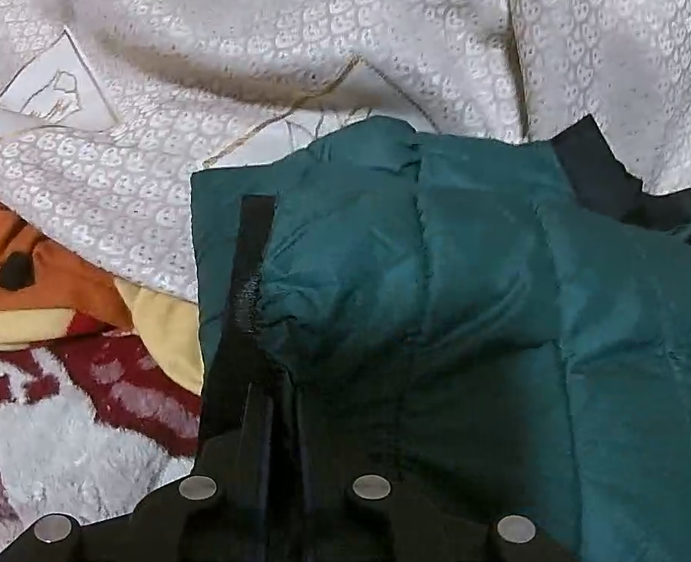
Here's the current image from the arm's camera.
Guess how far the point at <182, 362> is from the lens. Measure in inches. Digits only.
8.0

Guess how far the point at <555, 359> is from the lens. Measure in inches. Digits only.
5.3

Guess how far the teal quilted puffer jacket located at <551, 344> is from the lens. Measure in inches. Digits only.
5.4

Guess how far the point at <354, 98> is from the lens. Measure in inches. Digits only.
9.4

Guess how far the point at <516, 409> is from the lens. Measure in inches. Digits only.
5.0

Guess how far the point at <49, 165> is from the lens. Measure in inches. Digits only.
8.7

